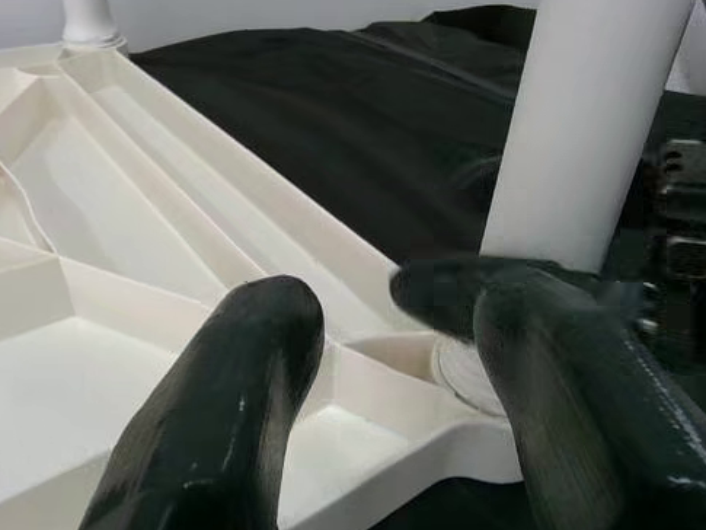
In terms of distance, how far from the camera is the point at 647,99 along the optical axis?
0.153 meters

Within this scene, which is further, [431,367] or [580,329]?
[431,367]

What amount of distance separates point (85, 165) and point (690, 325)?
323 millimetres

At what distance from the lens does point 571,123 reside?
157 millimetres

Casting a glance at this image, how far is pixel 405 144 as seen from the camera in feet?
1.467

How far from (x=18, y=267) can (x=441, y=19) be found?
0.693 metres

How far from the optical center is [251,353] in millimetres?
71

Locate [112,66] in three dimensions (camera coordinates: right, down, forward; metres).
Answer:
(-0.182, -0.151, 0.444)

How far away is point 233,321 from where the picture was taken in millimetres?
78

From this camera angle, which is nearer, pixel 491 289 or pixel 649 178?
pixel 491 289

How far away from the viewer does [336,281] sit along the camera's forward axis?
0.868 feet

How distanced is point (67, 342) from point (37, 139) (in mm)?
220

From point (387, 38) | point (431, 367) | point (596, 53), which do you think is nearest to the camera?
point (596, 53)

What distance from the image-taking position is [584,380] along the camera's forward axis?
0.066 m

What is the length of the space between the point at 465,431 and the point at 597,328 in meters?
0.123

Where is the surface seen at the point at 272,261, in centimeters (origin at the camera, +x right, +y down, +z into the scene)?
(-3.7, -0.2, 27.2)

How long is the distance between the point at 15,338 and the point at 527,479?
20.0 centimetres

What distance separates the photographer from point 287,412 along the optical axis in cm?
7.6

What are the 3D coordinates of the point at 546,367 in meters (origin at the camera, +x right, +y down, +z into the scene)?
(0.024, 0.013, 0.073)

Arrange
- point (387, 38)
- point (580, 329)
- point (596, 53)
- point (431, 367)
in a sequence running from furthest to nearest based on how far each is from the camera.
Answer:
1. point (387, 38)
2. point (431, 367)
3. point (596, 53)
4. point (580, 329)

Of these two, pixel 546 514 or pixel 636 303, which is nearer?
pixel 546 514

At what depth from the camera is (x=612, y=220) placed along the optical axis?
0.567 feet
